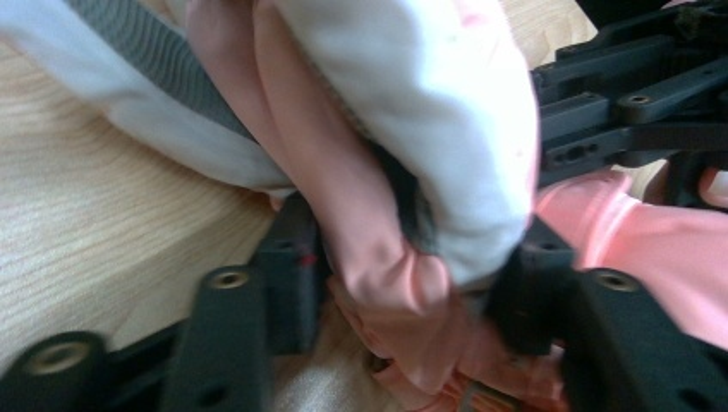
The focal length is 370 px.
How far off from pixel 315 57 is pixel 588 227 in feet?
0.253

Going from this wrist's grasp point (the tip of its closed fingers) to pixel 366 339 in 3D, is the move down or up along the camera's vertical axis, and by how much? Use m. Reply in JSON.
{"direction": "down", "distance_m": 0.030}

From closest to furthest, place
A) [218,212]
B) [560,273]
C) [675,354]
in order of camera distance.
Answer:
[675,354] → [560,273] → [218,212]

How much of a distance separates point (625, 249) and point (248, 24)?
0.325 feet

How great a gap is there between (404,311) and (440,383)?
2.3cm

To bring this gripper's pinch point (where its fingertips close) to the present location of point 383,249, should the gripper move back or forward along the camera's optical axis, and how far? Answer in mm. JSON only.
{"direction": "back", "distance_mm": 36}

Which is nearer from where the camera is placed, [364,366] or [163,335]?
[163,335]

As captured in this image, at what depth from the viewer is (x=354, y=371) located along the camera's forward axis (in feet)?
0.365

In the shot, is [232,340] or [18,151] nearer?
[232,340]

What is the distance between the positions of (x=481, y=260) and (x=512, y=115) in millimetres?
30

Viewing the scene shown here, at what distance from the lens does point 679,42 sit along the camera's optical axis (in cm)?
13.0

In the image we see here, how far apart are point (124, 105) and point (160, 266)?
0.135 feet

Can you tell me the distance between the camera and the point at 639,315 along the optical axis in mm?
61

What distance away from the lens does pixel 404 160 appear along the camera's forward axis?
0.224 feet

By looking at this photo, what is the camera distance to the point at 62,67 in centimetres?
8.2

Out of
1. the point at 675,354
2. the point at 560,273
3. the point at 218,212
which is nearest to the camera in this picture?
the point at 675,354

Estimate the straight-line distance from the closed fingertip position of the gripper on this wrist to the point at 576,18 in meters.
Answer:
0.299

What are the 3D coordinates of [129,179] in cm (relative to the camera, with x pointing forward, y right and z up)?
(10.1, -6.4, 0.7)

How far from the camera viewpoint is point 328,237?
0.081 metres

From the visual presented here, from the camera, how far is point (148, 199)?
101 mm

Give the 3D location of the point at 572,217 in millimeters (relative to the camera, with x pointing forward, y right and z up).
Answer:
(95, 54, -3)

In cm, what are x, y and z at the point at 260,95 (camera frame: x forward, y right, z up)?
(7.9, -2.2, 2.4)

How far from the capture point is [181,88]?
8.2cm

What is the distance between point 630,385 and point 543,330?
0.028m

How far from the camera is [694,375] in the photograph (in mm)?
50

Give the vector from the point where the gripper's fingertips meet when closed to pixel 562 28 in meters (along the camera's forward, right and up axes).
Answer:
(0.168, 0.141, 0.143)

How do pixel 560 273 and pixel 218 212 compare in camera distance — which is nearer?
pixel 560 273
